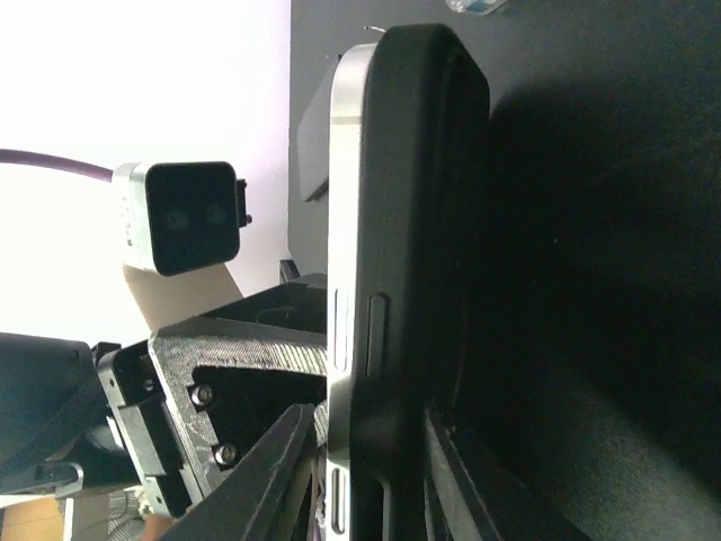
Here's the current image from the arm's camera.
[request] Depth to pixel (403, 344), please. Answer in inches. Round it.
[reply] Around 3 in.
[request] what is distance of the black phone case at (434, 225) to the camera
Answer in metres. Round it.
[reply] Somewhere near 0.08 m.
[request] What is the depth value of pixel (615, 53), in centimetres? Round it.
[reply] It's roughly 9 cm from the lens.
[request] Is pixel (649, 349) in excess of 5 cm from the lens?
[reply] Yep
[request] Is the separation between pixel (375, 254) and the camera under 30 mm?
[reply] Nope
